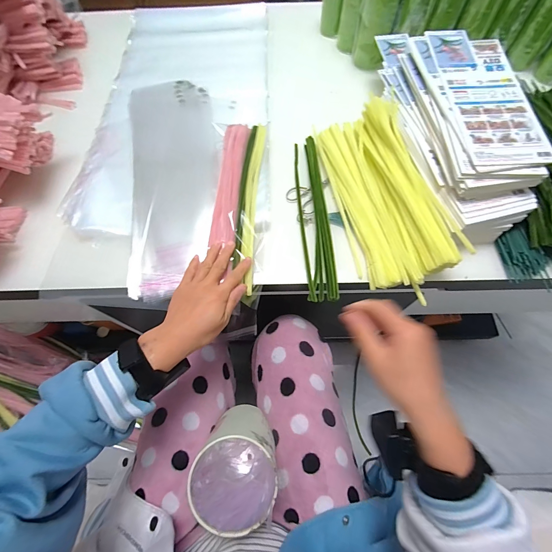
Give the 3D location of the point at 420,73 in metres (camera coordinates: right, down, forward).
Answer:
(0.228, -0.320, 0.463)

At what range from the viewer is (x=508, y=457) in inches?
32.67

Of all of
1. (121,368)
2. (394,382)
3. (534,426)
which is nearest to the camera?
(394,382)

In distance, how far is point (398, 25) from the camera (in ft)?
1.869

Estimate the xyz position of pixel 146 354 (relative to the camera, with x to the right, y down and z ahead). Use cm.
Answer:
(-14.1, 8.6, 32.1)

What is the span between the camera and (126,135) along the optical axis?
54.7cm

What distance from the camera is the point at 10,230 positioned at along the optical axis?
0.467 m

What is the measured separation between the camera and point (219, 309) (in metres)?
0.366

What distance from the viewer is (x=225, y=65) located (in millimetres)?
636

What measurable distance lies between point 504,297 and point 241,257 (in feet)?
3.002

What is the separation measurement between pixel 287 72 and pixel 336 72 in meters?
0.108

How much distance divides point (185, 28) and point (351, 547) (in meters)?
1.041

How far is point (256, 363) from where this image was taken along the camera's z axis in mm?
509

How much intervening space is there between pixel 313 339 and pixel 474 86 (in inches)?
18.17

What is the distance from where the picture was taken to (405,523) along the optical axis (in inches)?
11.89

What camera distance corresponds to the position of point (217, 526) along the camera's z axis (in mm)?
319

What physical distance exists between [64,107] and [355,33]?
0.628 metres

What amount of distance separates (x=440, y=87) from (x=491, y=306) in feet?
2.508

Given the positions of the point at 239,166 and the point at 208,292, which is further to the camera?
the point at 239,166

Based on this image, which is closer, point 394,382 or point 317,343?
point 394,382

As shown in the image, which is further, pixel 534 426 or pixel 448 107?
pixel 534 426

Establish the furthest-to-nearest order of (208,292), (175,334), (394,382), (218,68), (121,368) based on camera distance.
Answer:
(218,68) → (208,292) → (175,334) → (121,368) → (394,382)

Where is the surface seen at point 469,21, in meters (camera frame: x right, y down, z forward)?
(0.373, -0.492, 0.566)
